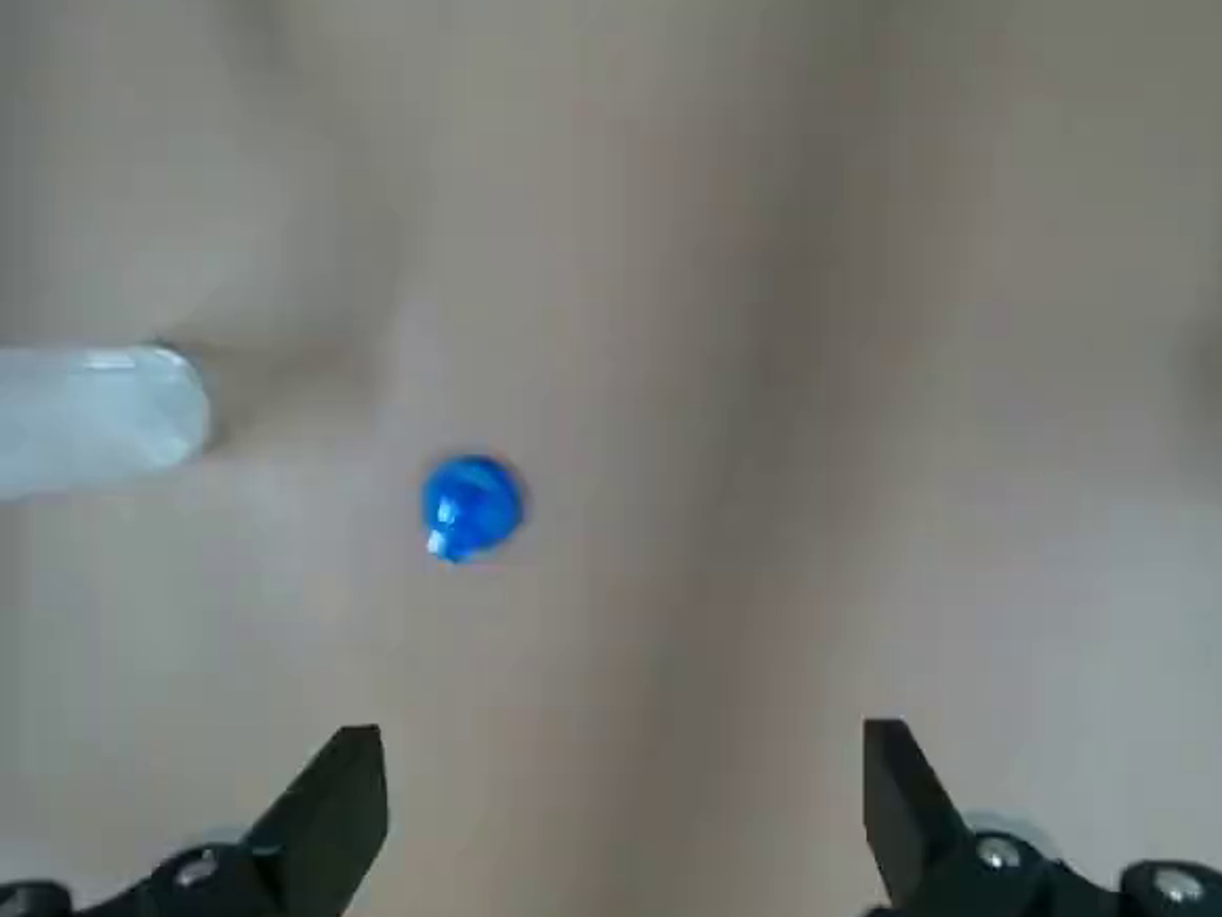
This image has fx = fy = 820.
Q1. To pick up the cap, how wide is it across?
A1. 67 mm

Q2. Can you tell how far the bottle is from the camera?
A2. 484 mm

Q3. Depth reading at the cap?
A3. 538 mm

